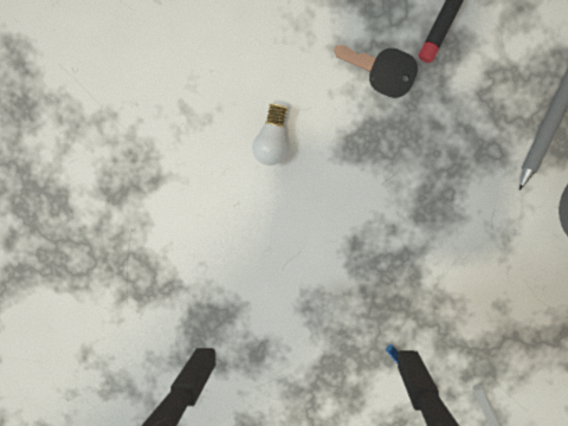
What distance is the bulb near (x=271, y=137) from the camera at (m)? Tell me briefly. Roughly 0.223m from the viewpoint.
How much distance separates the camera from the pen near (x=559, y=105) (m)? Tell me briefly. 0.215m from the camera.
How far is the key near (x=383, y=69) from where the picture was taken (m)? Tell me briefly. The depth is 0.227m.
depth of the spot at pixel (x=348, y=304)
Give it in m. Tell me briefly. It's 0.248m away.
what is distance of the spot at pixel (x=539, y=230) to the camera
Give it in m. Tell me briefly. Its depth is about 0.231m.
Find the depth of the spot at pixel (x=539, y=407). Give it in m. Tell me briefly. It's about 0.243m away.
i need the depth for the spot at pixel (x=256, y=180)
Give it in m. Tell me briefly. It's roughly 0.246m from the lens.
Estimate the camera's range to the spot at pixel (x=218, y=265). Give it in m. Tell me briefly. It's roughly 0.254m from the lens.
